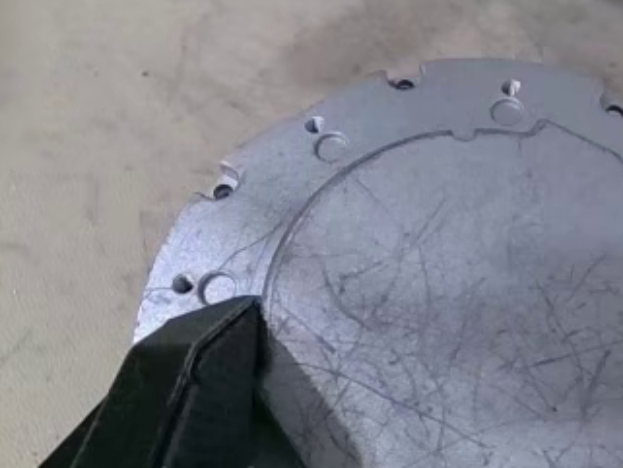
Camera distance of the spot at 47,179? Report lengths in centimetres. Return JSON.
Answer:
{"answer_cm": 16.5}
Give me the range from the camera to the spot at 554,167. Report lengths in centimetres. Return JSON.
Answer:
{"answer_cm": 10.7}
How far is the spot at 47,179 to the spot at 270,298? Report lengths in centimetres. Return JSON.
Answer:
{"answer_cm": 8.0}
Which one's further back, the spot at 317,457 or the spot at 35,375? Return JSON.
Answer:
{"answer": "spot at 35,375"}
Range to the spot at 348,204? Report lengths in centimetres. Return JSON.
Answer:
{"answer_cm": 10.8}
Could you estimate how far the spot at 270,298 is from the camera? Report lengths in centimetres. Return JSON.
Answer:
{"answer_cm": 10.4}
